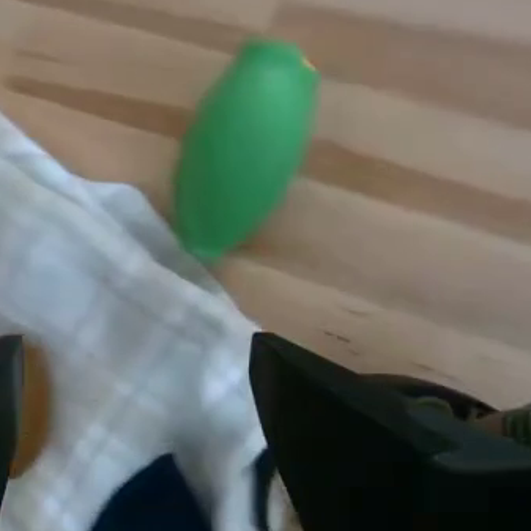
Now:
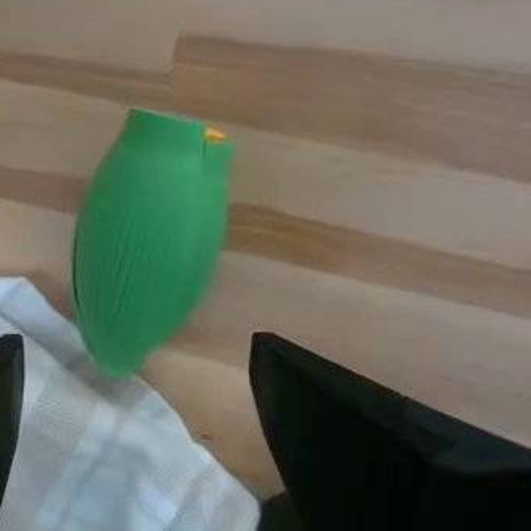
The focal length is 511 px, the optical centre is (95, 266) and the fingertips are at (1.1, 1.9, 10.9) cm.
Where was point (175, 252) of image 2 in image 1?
[265, 154]
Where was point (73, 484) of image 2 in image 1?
[155, 351]
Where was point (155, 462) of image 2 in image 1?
[229, 332]
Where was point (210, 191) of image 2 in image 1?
[299, 106]
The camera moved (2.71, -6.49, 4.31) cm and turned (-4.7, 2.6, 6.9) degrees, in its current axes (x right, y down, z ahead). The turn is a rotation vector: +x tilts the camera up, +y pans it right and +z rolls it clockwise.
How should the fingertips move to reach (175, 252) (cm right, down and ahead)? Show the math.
Same point in image 1: (265, 154)
Lens distortion: small
Corrected for the turn = (265, 154) rotated by (4.7, -2.6, -6.9) degrees = (226, 92)
Disparity in y = 92 - 252 = -160 px
Pixels from centre = 92 - 266 = -174 px
Depth = (focal length × move down - pixels from centre × move ahead) / disparity = (511 × (-6.49) - (-174) × 4.31) / (-160) = (-3316.39 - (-749.94)) / (-160) = -2566.45 / (-160) = 16.0 cm
Right of the camera = (x - centre x) × depth / focal length = (175 - 95) × 16.0 / 511 = 2.5 cm
Down from the camera = (y - centre y) × depth / focal length = (252 - 266) × 16.0 / 511 = -0.4 cm
From the fingertips = (right, down, depth) - fingertips = (2.5, -0.4, 16.0) - (1.1, 1.9, 10.9) = (1.4, -2.3, 5.1) cm
Between the fingers? no
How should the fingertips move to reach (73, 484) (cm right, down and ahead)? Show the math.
Same point in image 1: (155, 351)
Lens distortion: small
Corrected for the turn = (155, 351) rotated by (4.7, -2.6, -6.9) degrees = (138, 302)
Disparity in y = 302 - 484 = -182 px
Pixels from centre = 302 - 266 = 36 px
Depth = (focal length × move down - pixels from centre × move ahead) / disparity = (511 × (-6.49) - 36 × 4.31) / (-182) = (-3316.39 - 155.16) / (-182) = -3471.55 / (-182) = 19.1 cm
Right of the camera = (x - centre x) × depth / focal length = (73 - 95) × 19.1 / 511 = -0.8 cm
Down from the camera = (y - centre y) × depth / focal length = (484 - 266) × 19.1 / 511 = 8.1 cm
From the fingertips = (right, down, depth) - fingertips = (-0.8, 8.1, 19.1) - (1.1, 1.9, 10.9) = (-1.9, 6.2, 8.2) cm
Between the fingers? no
